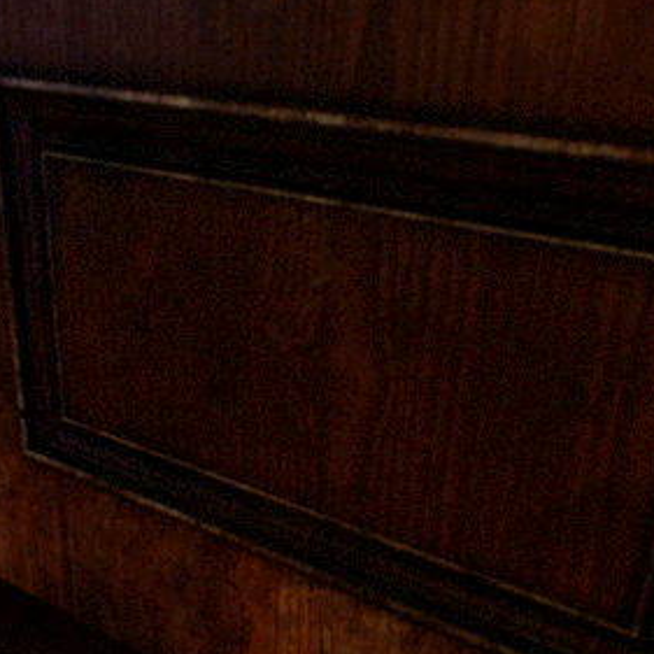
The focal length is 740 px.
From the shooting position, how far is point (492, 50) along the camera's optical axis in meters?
0.57

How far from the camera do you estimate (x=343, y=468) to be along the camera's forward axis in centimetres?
74

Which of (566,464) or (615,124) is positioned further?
(566,464)

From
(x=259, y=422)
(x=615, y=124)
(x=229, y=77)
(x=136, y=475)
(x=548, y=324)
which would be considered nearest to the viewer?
(x=615, y=124)

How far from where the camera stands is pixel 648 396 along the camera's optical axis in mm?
559

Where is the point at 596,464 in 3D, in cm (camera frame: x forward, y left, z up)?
(59, -22, -11)

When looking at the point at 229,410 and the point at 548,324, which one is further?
the point at 229,410

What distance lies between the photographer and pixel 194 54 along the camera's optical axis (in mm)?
725

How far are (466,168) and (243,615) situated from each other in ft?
1.94

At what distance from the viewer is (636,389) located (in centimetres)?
56

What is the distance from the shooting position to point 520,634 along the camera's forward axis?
27.0 inches

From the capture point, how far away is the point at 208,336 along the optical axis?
2.60 ft

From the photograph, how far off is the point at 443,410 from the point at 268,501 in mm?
263

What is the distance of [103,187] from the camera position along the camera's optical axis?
32.3 inches

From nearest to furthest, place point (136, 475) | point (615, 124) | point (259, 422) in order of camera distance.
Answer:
point (615, 124), point (259, 422), point (136, 475)

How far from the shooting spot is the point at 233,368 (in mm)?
784

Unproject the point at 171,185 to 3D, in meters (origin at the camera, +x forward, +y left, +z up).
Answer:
(0.77, 0.15, 0.14)

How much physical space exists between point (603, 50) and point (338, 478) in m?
0.45

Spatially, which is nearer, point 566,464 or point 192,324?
point 566,464

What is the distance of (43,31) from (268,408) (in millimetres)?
461

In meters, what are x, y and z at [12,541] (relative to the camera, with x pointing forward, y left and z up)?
(1.11, 0.45, -0.32)

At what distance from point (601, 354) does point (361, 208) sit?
0.24 metres

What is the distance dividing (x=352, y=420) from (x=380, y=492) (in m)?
0.08
